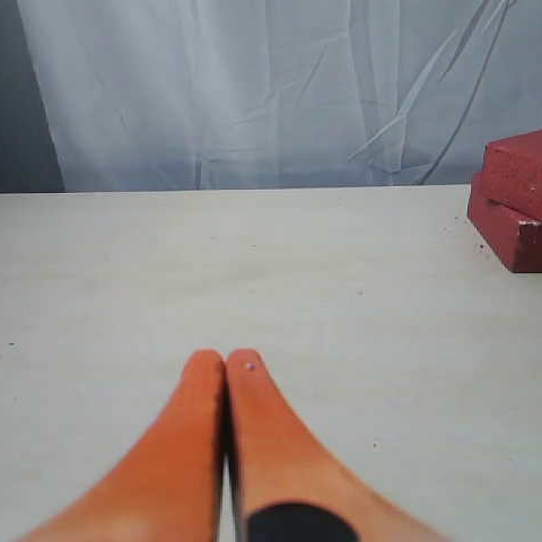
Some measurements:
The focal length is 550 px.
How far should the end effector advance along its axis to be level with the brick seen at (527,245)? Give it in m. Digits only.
0.347
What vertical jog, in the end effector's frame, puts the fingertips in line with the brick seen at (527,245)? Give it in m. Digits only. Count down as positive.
0.096
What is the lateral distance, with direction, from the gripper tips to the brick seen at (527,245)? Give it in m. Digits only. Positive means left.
-0.262
